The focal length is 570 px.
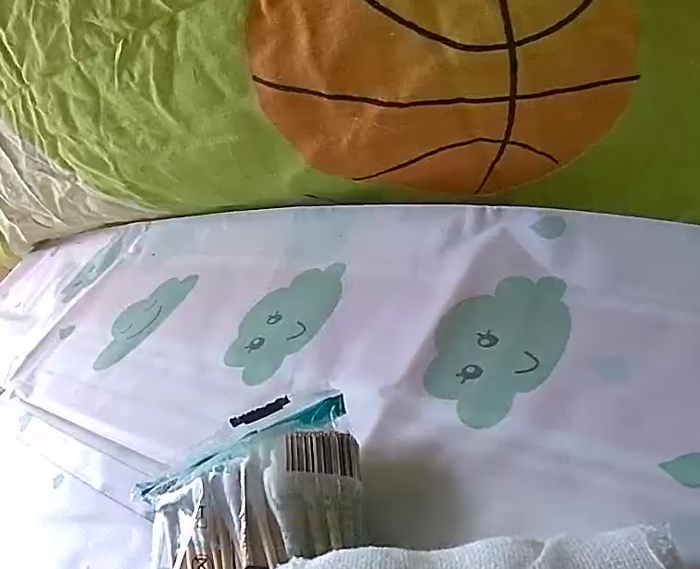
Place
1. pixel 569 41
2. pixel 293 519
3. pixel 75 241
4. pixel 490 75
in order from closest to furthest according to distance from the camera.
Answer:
pixel 293 519 < pixel 569 41 < pixel 490 75 < pixel 75 241

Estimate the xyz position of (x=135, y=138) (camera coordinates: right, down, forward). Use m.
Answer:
(-0.117, -0.082, 0.286)

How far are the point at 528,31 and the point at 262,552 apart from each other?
6.56 inches

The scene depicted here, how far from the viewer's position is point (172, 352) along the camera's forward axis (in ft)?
0.807

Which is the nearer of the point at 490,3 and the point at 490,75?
the point at 490,3

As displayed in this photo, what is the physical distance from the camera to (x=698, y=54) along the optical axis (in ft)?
0.473

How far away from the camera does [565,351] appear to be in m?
0.166

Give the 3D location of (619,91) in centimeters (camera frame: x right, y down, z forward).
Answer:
(8.4, -6.9, 16.8)

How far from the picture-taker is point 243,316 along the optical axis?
0.246 meters

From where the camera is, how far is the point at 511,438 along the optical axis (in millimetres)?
147

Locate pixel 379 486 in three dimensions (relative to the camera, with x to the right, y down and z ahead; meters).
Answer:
(0.007, 0.055, 0.149)

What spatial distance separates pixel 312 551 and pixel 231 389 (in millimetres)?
99

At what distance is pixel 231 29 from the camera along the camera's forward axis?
0.688 feet

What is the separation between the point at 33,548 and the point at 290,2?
0.219 m

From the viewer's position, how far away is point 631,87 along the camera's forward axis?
165 millimetres

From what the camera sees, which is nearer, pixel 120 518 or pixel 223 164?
pixel 120 518

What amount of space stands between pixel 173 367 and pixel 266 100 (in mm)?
117

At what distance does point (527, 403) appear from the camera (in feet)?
0.509

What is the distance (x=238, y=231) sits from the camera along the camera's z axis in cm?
30.6

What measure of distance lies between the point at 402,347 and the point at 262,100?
0.400 ft

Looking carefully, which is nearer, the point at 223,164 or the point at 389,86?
the point at 389,86

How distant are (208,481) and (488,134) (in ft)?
0.502

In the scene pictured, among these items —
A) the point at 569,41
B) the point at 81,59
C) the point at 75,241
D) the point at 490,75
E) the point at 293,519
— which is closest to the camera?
the point at 293,519
